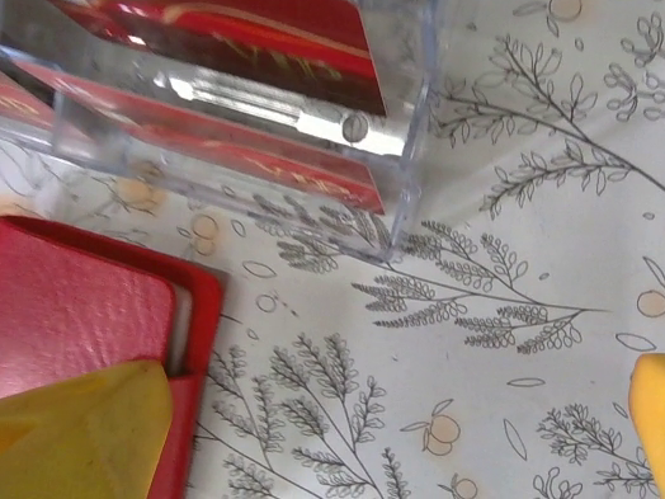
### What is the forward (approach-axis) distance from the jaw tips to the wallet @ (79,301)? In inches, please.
2.2

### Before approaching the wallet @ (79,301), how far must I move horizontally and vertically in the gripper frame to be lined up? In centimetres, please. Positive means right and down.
-10.0, 2.4

